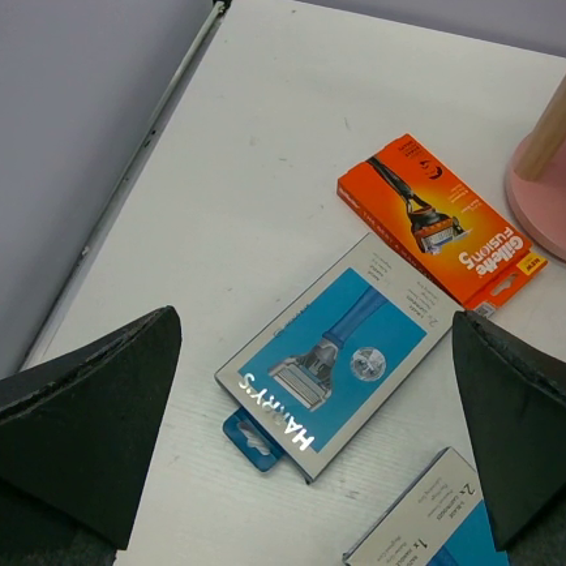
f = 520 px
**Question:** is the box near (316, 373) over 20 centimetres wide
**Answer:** nope

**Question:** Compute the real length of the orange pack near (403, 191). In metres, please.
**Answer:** 0.194 metres

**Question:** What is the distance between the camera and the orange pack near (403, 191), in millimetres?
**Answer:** 508 millimetres

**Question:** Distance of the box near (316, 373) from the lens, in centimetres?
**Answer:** 41.0 centimetres

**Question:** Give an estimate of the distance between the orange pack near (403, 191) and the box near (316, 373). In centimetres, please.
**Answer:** 20.4 centimetres

